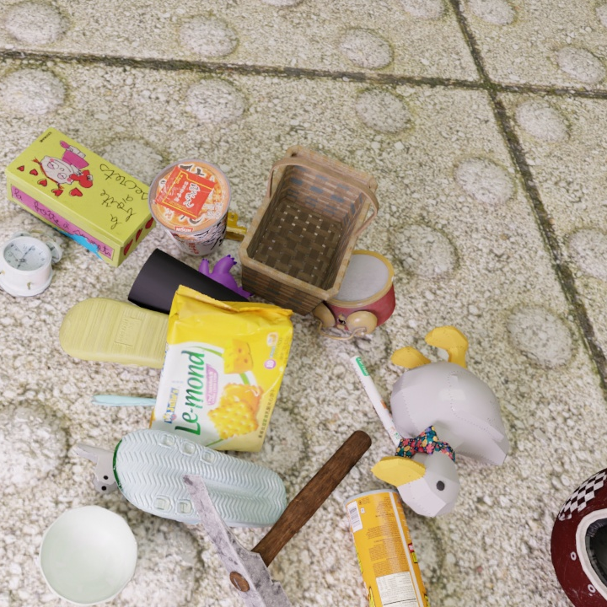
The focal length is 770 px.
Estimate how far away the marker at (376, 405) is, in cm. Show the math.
Opposite edges: (353, 355), (398, 444)
True size parallel to the image plane ≈ 14.8 cm
Apparent size = √((398 − 353)² + (444 − 355)²) = 100 px
Distance from the camera = focal length × true size / apparent size = 770 × 14.8 / 100 = 114.0 cm
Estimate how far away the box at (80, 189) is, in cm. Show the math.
Opposite edges: (19, 155), (145, 237)
True size parallel to the image plane ≈ 23.5 cm
Apparent size = √((145 − 19)² + (237 − 155)²) = 150 px
Distance from the camera = focal length × true size / apparent size = 770 × 23.5 / 150 = 120.6 cm
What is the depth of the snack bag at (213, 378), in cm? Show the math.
Opposite edges: (246, 301), (214, 449)
True size parallel to the image plane ≈ 19.8 cm
Apparent size = √((246 − 214)² + (449 − 301)²) = 151 px
Distance from the camera = focal length × true size / apparent size = 770 × 19.8 / 151 = 101.0 cm
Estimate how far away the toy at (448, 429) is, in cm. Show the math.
Opposite edges: (441, 327), (441, 515)
True size parallel to the image plane ≈ 25.9 cm
Apparent size = 515 − 327 = 188 px
Distance from the camera = focal length × true size / apparent size = 770 × 25.9 / 188 = 106.1 cm
